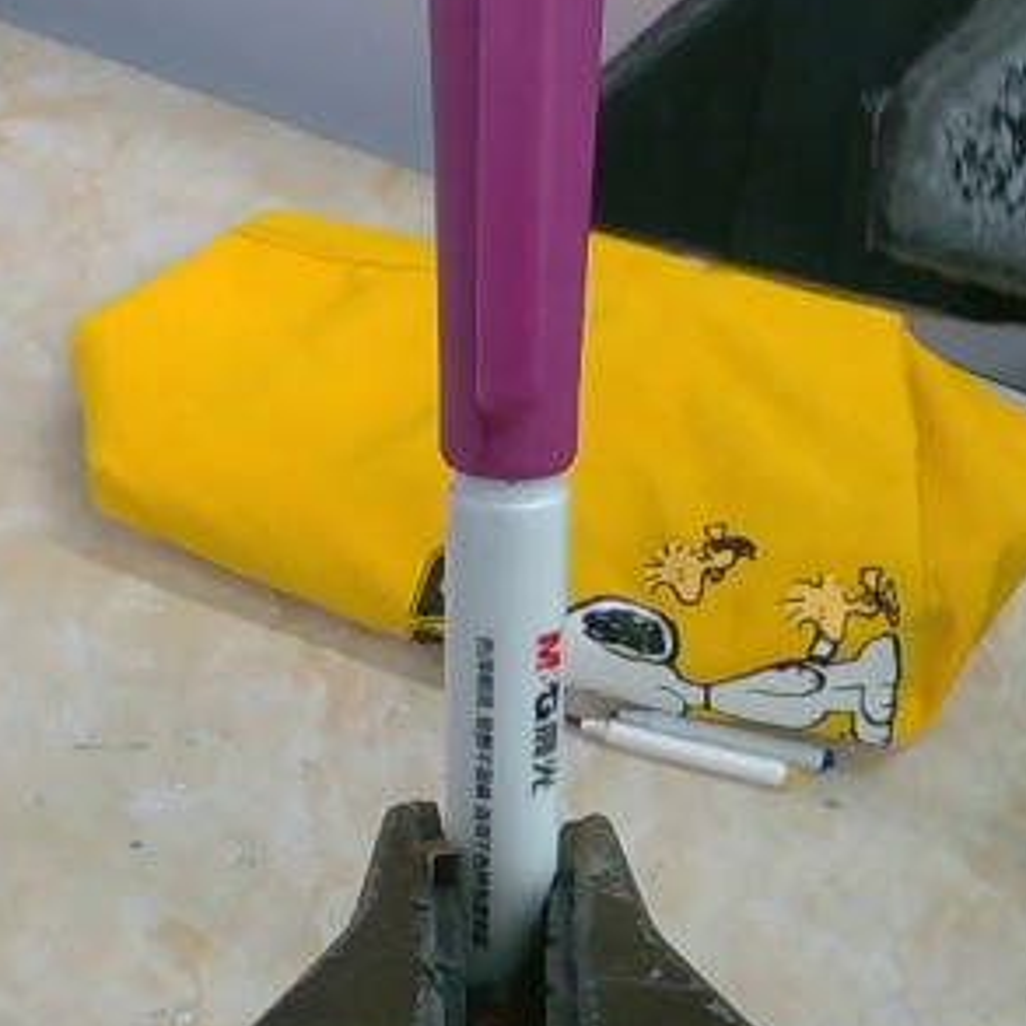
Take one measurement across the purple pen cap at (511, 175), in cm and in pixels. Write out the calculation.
Real size ≈ 1.0 cm
Edges: (435, 175), (590, 175)
Size in the image = 590 - 435 = 155 px
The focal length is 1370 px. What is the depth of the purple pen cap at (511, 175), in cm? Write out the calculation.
Depth = focal length · real size / size in the image = 1370 · 1.0 / 155 = 8.8 cm
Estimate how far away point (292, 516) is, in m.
0.484
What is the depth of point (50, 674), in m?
0.479
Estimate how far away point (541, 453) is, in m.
0.102
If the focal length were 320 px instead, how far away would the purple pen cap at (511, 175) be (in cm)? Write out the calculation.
Depth = focal length · real size / size in the image = 320 · 1.0 / 155 = 2.1 cm
